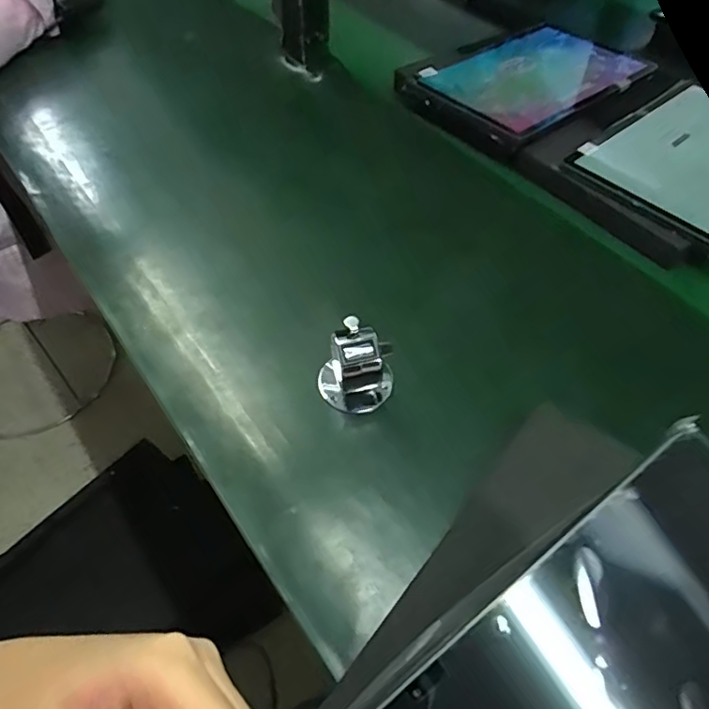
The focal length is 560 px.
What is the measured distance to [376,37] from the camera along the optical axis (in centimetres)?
87.0

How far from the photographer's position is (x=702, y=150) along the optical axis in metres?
0.586

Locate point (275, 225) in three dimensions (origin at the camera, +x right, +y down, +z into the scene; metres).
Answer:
(-0.076, -0.124, 0.541)

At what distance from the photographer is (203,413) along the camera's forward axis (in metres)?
0.406

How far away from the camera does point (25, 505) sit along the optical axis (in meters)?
1.191

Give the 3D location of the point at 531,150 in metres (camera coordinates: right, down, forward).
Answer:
(0.181, -0.208, 0.574)

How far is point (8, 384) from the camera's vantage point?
4.170 ft

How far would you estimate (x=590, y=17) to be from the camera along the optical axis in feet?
3.426

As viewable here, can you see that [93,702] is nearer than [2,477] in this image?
Yes

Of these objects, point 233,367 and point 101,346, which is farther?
point 101,346

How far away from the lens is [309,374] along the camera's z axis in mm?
432

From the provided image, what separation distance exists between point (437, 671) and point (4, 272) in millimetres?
913

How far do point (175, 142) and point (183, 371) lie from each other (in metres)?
0.322

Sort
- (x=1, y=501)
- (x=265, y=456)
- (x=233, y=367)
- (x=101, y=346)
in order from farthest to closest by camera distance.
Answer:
(x=101, y=346)
(x=1, y=501)
(x=233, y=367)
(x=265, y=456)

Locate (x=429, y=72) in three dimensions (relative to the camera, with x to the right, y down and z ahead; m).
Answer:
(0.087, -0.330, 0.657)

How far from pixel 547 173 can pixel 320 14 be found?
1.158 feet

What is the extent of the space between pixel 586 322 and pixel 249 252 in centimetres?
30.2

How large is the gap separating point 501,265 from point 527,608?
0.352 m

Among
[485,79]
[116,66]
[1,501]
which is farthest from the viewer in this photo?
[1,501]

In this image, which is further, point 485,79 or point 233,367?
point 485,79

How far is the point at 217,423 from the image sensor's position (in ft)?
1.321

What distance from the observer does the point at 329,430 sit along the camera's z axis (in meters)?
0.413

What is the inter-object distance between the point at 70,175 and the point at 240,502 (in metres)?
0.417
